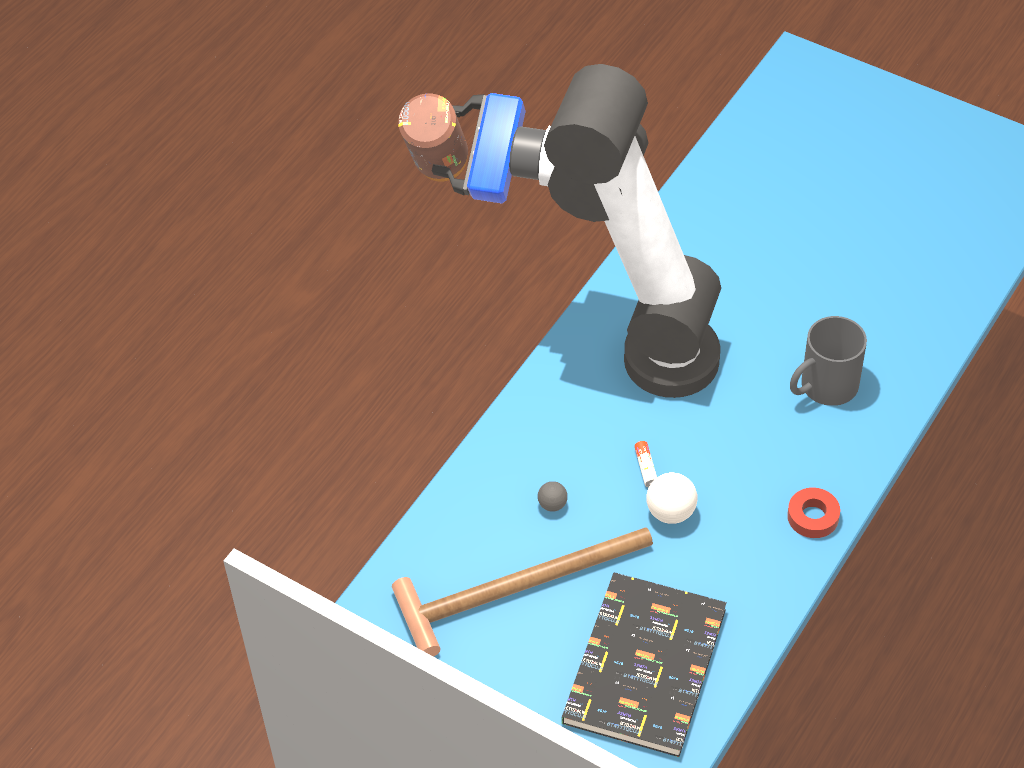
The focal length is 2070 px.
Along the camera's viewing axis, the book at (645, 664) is 2.58 m out.
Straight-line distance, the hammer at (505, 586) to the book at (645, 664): 0.21 m.
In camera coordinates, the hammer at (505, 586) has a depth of 2.65 m.
